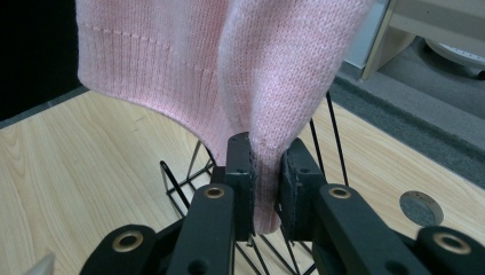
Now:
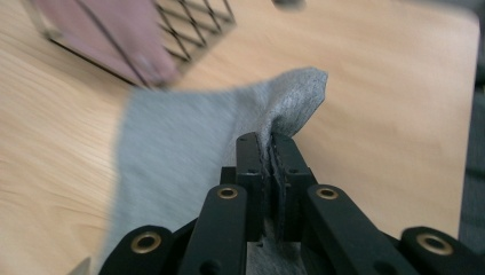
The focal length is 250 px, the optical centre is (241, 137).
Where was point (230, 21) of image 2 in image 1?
hidden
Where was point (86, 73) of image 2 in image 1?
hidden
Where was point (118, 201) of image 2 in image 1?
out of view
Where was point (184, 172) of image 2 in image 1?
out of view
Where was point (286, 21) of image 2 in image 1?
hidden
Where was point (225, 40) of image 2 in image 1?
hidden
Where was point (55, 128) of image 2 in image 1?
out of view
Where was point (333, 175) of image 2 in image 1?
out of view
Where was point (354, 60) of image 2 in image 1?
out of view
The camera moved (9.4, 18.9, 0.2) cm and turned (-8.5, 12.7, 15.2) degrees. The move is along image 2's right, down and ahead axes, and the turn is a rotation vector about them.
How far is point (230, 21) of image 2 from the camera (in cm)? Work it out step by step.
In image 1: hidden, so can't triangulate
Depth ≈ 33.9 cm
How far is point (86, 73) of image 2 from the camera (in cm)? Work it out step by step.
In image 1: hidden, so can't triangulate
Depth ≈ 29.2 cm
